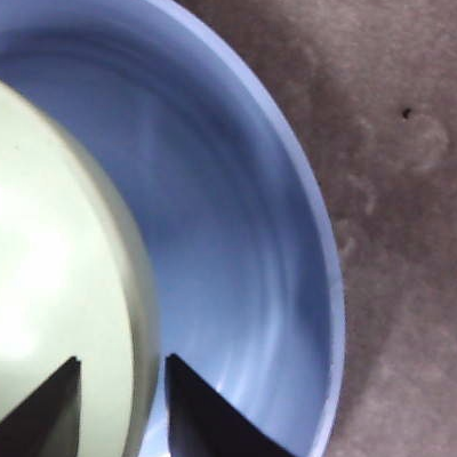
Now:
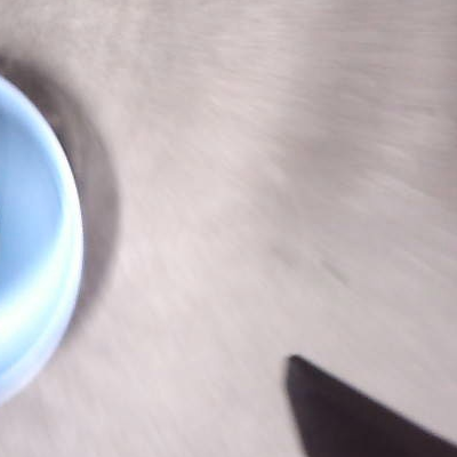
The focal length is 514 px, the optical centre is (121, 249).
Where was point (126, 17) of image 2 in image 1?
out of view
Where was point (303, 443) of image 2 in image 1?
on the gripper
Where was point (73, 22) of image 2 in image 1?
out of view
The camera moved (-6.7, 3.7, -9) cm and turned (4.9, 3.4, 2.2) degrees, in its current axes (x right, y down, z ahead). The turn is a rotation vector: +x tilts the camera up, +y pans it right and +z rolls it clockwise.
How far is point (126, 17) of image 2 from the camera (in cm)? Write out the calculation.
In image 1: out of view, so can't triangulate
Estimated depth ≈ 26.6 cm
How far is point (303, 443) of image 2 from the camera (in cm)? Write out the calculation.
In image 1: it moves with the camera, so can't triangulate
Estimated depth ≈ 11.3 cm
